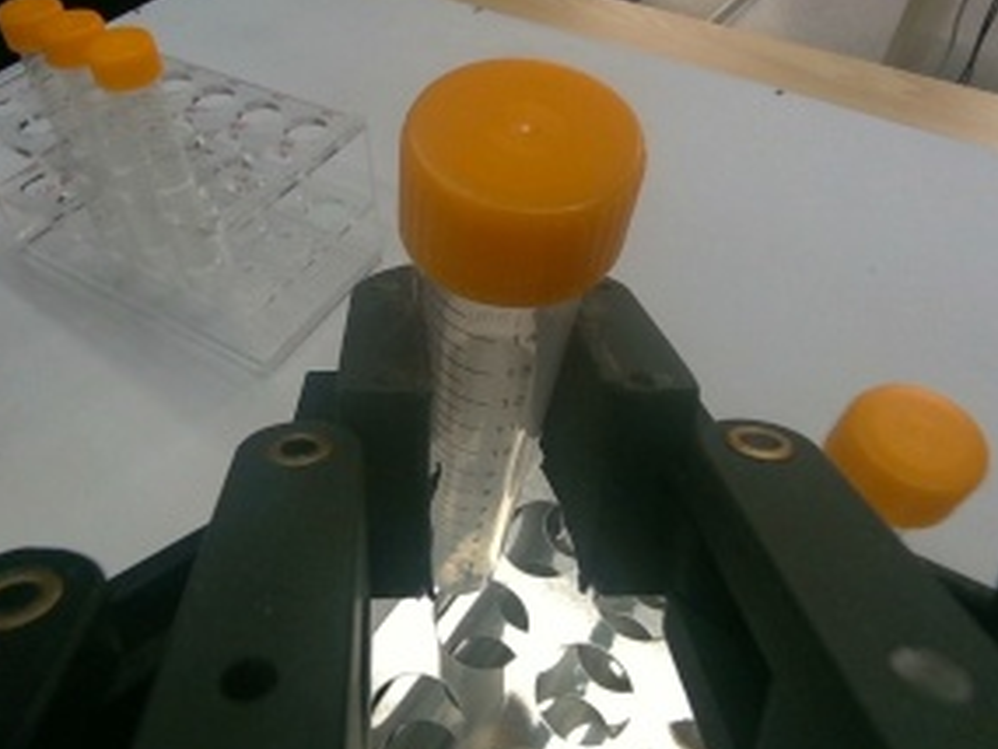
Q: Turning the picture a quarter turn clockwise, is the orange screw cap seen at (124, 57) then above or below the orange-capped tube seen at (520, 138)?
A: Above.
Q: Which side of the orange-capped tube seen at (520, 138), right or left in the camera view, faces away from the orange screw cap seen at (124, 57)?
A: Right.
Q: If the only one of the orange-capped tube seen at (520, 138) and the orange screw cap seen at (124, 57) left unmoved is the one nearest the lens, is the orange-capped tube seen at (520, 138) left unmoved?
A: Yes.
